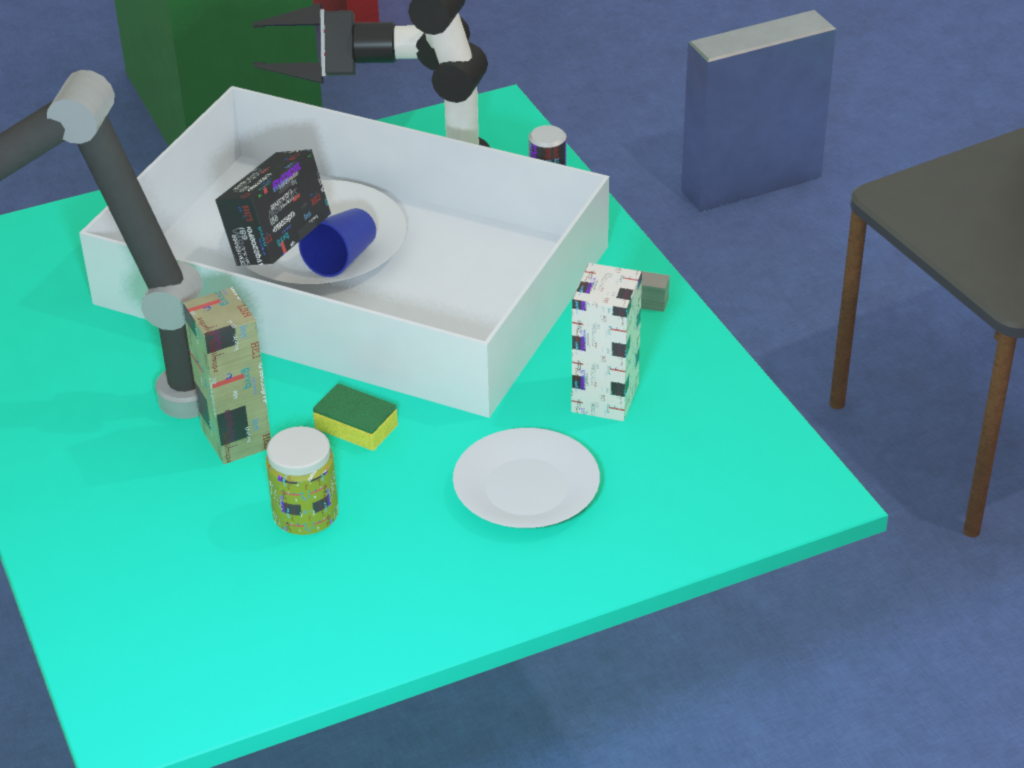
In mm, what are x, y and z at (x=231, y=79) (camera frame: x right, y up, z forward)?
(-567, 615, 4033)

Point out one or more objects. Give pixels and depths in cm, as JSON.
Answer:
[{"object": "sponge", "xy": [355, 416], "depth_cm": 250.2}, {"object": "jar", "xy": [302, 481], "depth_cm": 232.7}]

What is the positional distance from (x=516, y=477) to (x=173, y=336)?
46.2 cm

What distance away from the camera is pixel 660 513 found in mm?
2410

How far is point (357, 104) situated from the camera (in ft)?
14.483

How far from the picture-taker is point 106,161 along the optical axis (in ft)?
7.643

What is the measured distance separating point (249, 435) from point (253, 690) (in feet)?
1.280

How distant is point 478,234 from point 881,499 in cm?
98.4

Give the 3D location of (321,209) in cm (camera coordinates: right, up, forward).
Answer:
(-25.9, 23.7, 271.2)

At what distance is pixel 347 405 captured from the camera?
251.8 cm

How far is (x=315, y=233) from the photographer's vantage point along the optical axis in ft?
9.085

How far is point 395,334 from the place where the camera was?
99.54 inches

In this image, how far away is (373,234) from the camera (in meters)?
2.792

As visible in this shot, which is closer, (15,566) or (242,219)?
(15,566)

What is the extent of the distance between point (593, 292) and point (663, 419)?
206 mm

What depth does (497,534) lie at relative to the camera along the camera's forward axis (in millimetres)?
2386

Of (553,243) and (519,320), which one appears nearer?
(519,320)

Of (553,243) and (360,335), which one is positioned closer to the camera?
(360,335)
